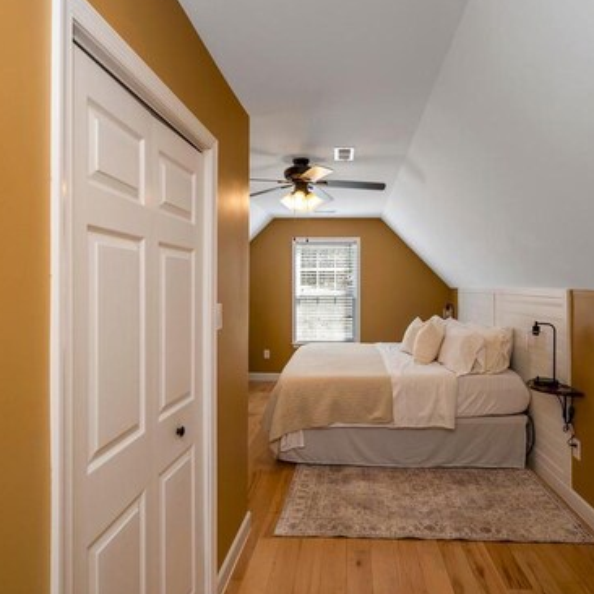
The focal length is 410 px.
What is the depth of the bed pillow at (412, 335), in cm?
446.3
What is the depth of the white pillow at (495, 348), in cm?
351.4
